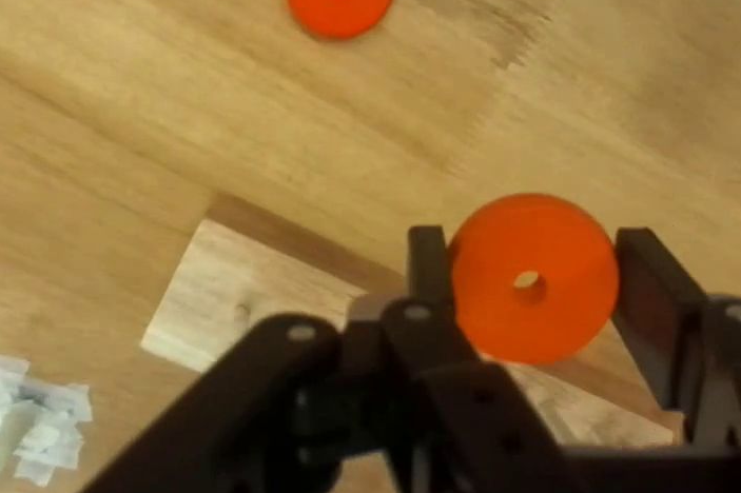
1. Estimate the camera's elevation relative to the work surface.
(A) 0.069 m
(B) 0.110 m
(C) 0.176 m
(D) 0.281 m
D
